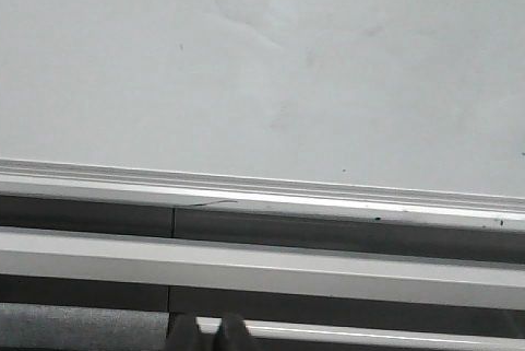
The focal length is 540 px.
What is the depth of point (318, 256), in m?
0.295
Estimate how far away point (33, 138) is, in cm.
26.3
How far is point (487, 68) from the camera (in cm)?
23.5
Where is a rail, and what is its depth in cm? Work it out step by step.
Pixel: (188, 184)
Edge pixels: (209, 206), (211, 175)
Apparent size = √((211 - 209)² + (206 - 175)²) = 31 px
Actual size ≈ 1.6 cm
Distance from the camera = focal length × actual size / apparent size = 540 × 1.6 / 31 = 27.9 cm
